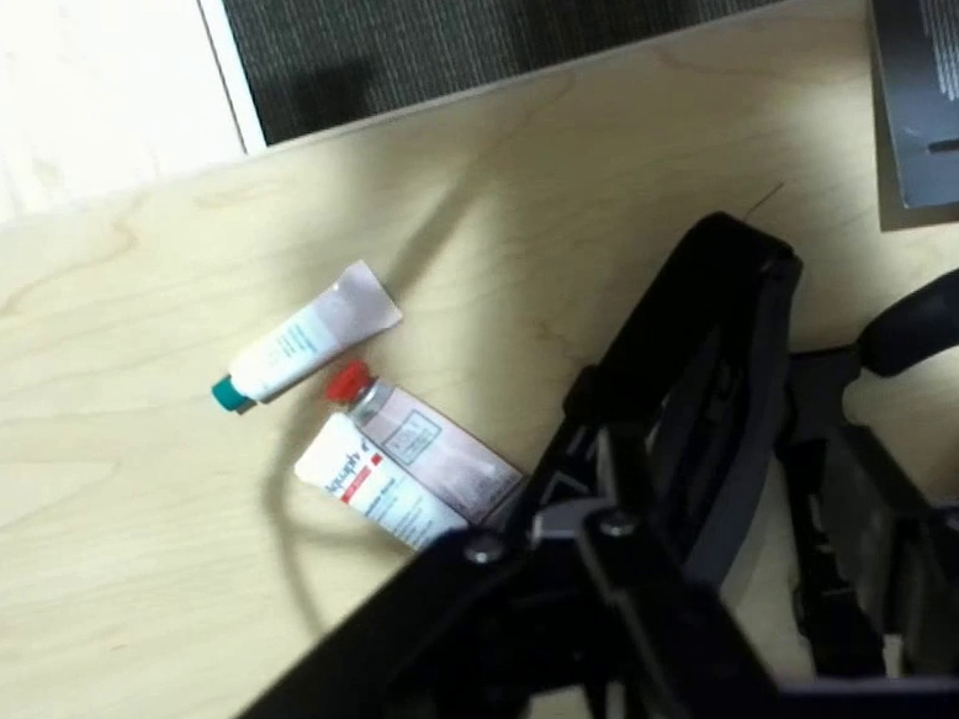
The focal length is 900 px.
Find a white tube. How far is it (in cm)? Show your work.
Pixel: (353, 312)
Edge pixels: (219, 401), (382, 288)
Apparent size = sqrt((382 - 219)^2 + (401 - 288)^2) = 198 px
Physical size ≈ 6.8 cm
Distance = focal length * physical size / apparent size = 900 * 6.8 / 198 = 30.9 cm
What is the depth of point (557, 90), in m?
0.300
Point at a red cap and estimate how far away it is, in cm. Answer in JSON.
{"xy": [346, 382], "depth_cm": 30.8}
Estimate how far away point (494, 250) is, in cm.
31.4
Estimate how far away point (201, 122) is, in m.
0.373
